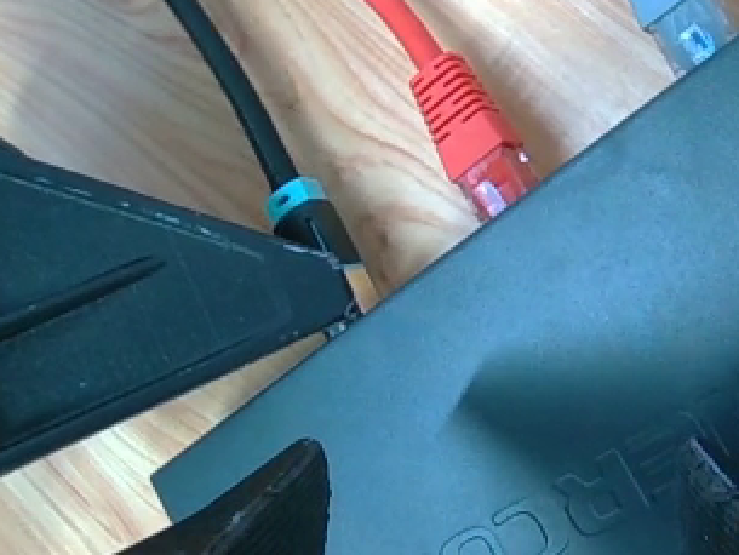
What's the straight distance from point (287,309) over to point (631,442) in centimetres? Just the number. 7.0
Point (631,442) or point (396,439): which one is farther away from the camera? point (396,439)
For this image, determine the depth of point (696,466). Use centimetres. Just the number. 13.2
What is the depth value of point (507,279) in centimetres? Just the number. 15.9
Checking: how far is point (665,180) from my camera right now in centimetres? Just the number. 14.1
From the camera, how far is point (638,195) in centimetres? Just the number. 14.4
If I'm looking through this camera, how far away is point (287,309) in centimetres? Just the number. 18.1
